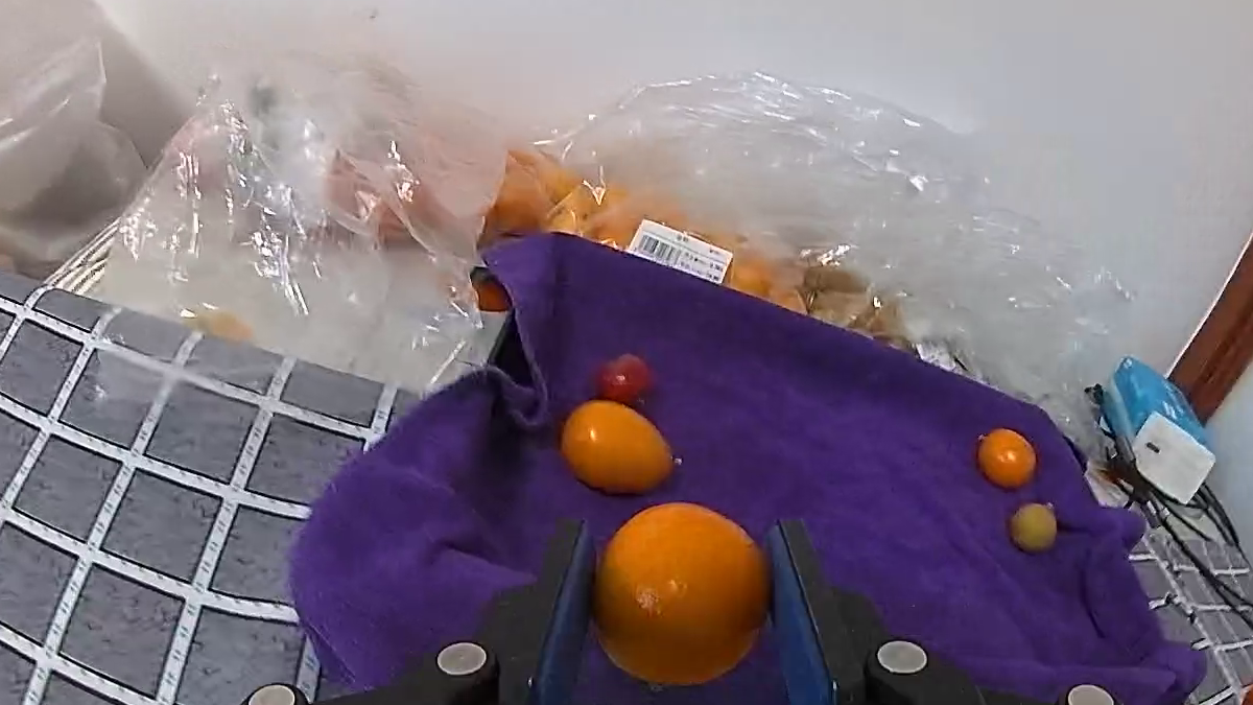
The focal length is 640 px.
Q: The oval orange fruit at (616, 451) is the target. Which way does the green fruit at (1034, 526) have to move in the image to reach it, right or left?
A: left
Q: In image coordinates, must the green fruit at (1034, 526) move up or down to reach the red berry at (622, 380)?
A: up
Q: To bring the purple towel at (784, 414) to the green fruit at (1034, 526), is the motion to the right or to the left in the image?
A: right
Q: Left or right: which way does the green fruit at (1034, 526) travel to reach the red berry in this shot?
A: left
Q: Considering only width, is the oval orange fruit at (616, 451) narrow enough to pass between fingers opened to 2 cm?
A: no
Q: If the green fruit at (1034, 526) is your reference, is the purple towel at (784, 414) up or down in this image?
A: up
